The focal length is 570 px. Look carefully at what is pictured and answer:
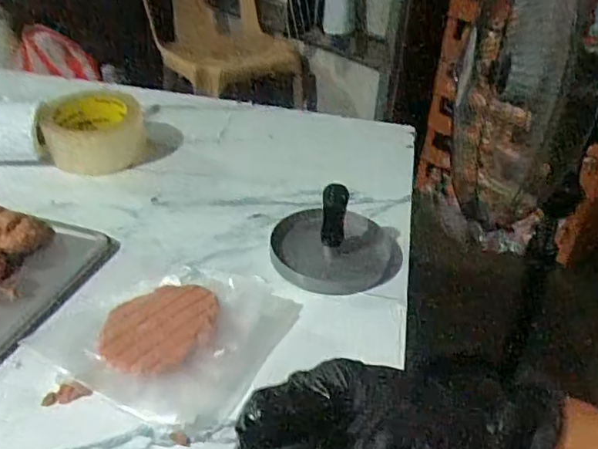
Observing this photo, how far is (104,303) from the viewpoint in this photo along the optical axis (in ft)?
1.451

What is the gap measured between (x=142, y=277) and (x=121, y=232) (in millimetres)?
91

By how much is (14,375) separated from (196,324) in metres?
0.123

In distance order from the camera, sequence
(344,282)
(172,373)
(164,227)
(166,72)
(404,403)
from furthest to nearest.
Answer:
(166,72) > (164,227) > (344,282) > (172,373) > (404,403)

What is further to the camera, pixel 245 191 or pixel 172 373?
pixel 245 191

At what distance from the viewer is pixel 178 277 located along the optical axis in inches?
18.18

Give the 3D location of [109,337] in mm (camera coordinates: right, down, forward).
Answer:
(-133, 79, 410)

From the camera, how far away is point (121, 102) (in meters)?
0.663

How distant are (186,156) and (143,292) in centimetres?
22.9

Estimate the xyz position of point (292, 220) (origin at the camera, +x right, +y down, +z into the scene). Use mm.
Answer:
(-6, -4, 543)

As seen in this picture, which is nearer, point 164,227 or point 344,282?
point 344,282

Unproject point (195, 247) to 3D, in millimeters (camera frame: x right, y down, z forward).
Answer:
(-94, 21, 529)

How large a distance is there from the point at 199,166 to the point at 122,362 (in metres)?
0.271

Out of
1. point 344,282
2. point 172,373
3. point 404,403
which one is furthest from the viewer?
point 344,282

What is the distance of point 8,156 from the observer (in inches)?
23.37

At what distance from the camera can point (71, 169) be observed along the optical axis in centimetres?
62.0

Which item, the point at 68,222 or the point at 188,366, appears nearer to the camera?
the point at 188,366

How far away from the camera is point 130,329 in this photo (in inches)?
16.36

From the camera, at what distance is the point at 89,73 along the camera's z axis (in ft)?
5.562

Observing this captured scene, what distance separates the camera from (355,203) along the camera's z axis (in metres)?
0.607

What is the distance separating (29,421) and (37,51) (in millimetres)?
1498

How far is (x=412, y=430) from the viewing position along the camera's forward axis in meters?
0.248

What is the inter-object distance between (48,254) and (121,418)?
18.2 cm
